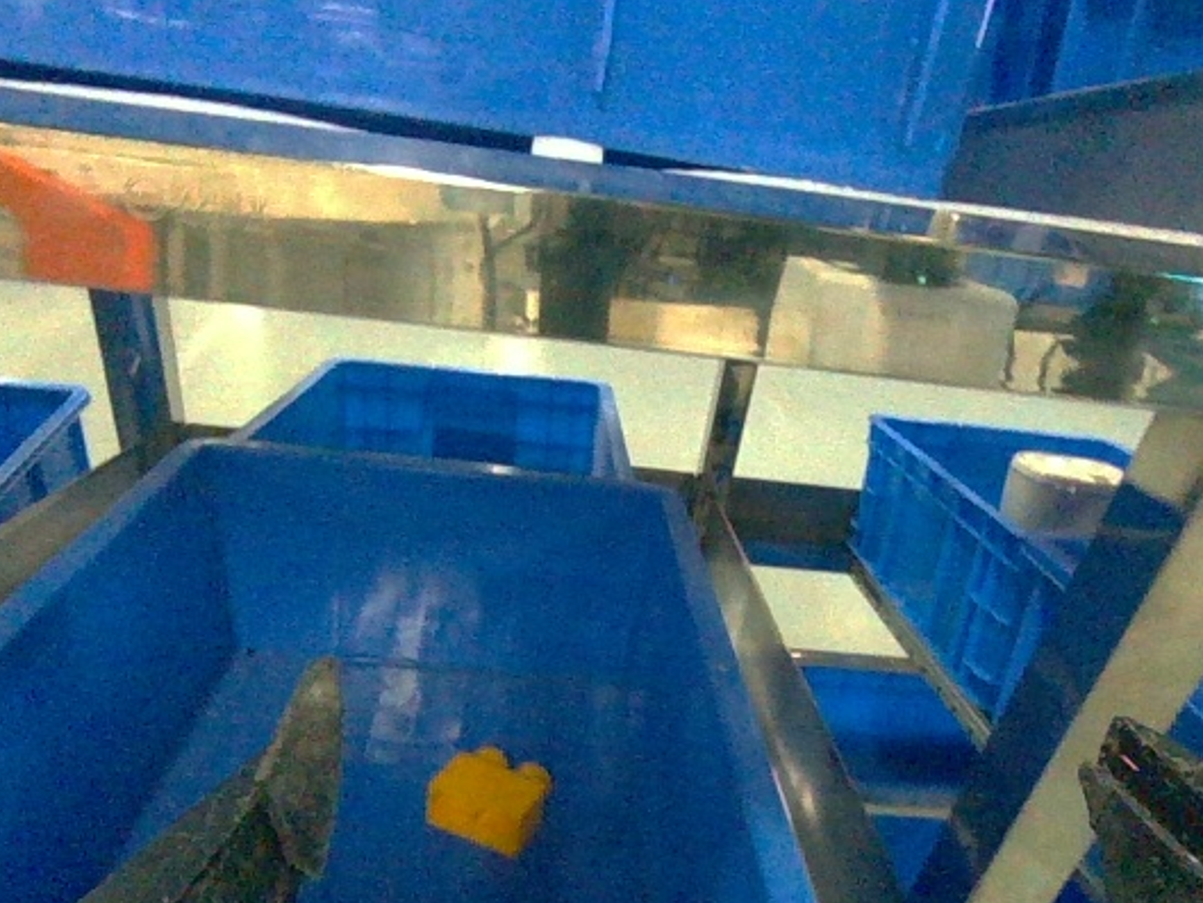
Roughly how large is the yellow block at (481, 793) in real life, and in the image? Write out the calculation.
True size ≈ 7.2 cm
Endpoints: (435, 775), (542, 818)
Apparent size = √((542 - 435)² + (818 - 775)²) = 115 px
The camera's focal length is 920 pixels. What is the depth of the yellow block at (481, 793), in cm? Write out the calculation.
Depth = focal length × true size / apparent size = 920 × 7.2 / 115 = 57.6 cm
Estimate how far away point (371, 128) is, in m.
0.284
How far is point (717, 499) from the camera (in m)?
1.129
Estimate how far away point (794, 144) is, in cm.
28.8
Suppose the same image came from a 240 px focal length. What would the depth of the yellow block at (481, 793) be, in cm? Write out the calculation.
Depth = focal length × true size / apparent size = 240 × 7.2 / 115 = 15.0 cm
